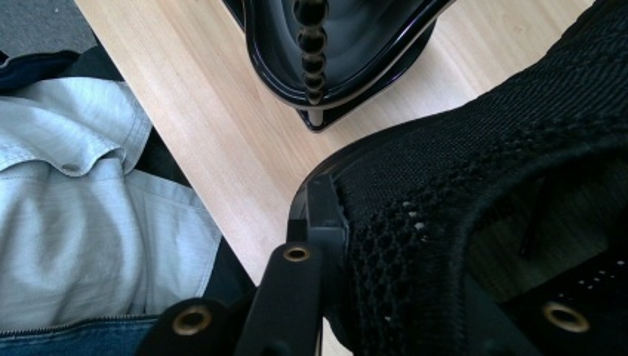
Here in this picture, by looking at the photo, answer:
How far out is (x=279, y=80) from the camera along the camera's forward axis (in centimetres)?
27.1

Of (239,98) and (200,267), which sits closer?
(239,98)

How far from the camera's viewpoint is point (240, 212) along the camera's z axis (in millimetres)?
372

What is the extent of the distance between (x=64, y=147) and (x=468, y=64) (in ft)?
1.58

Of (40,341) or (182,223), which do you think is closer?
(40,341)

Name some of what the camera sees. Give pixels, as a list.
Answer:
- black mesh shoe (474, 178)
- beaded black post (311, 37)

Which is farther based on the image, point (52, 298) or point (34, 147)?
point (34, 147)

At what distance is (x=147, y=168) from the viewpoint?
1.462 feet

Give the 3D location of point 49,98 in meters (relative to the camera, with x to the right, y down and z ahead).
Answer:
(-0.357, -0.107, 0.432)

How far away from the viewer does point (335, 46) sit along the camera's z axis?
0.844 feet

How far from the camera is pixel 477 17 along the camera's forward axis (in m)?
0.37

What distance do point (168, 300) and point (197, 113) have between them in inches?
9.85

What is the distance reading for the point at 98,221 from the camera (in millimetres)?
369

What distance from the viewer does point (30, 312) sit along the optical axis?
0.31 metres

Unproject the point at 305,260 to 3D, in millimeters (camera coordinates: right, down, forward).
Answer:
(-2, 19, 74)

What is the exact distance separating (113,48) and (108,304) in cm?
30.2

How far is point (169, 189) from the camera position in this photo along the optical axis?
1.453 feet

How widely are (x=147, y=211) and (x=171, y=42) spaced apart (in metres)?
0.22
